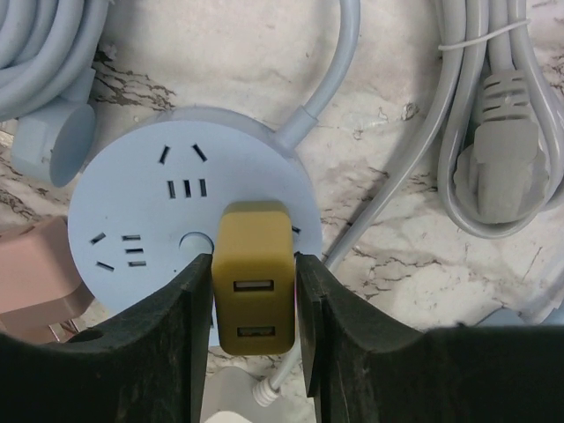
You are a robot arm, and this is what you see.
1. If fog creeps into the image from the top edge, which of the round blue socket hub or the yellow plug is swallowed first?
the round blue socket hub
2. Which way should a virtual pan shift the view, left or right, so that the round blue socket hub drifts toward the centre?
left
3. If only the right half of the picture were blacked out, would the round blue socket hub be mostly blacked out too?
no
